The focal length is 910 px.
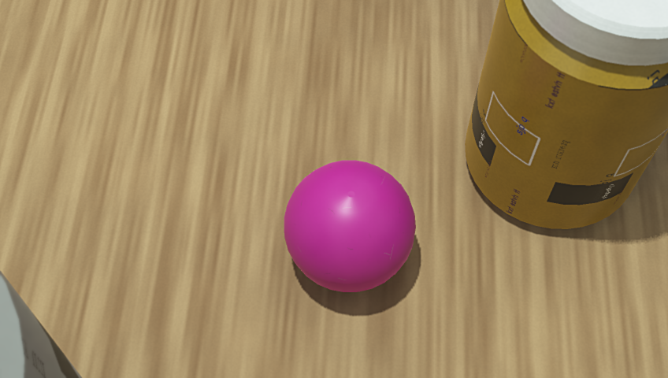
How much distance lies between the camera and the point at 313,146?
336 mm

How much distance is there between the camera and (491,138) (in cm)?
29.4

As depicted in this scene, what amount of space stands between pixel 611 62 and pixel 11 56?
23.1cm

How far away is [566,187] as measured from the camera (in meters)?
0.288

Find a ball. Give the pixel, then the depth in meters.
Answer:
(349, 226), 0.275 meters

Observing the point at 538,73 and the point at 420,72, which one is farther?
the point at 420,72

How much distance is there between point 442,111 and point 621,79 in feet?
0.359

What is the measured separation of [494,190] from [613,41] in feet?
0.302

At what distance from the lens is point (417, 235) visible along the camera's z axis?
0.319m

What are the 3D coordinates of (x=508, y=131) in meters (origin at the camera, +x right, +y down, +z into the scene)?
(0.054, -0.018, 0.282)

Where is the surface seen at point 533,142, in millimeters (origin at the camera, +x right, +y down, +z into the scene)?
(60, -14, 276)

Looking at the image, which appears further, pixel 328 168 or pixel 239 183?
pixel 239 183

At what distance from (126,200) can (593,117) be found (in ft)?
0.538

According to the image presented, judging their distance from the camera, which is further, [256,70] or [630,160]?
[256,70]

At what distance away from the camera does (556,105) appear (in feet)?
0.840

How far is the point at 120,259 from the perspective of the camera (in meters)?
0.313

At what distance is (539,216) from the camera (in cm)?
30.8

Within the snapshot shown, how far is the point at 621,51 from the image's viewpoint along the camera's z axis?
0.232 m
